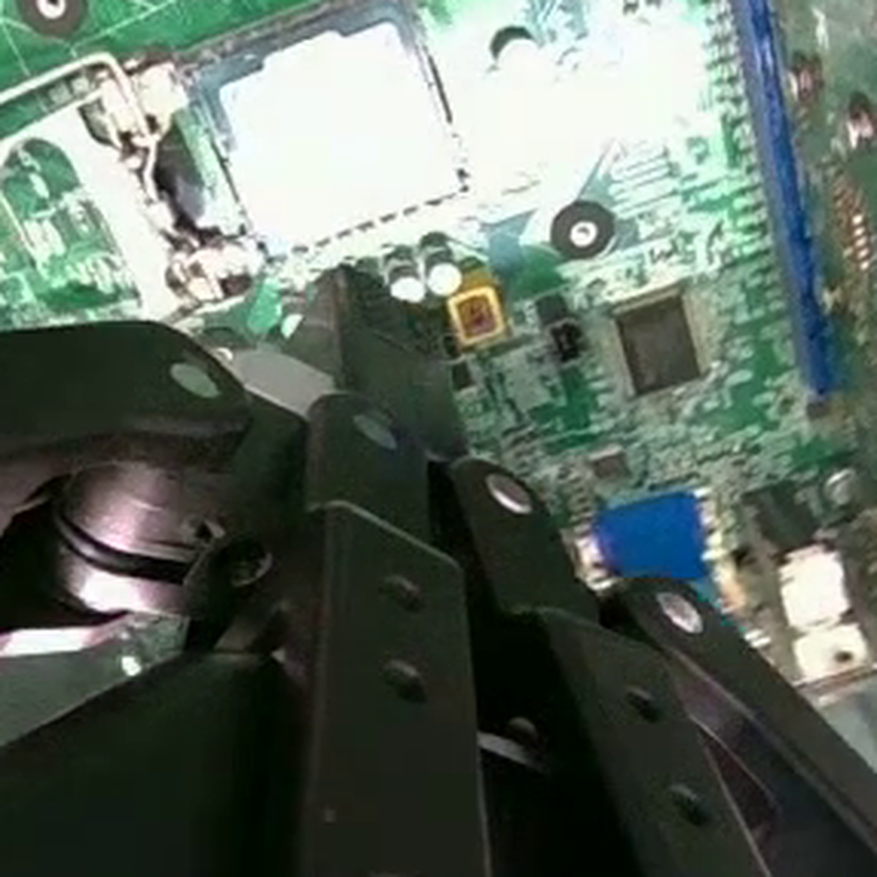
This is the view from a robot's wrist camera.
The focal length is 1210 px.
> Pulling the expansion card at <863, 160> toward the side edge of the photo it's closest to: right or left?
Right.
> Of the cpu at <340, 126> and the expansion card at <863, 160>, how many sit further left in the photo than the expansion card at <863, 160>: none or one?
One.
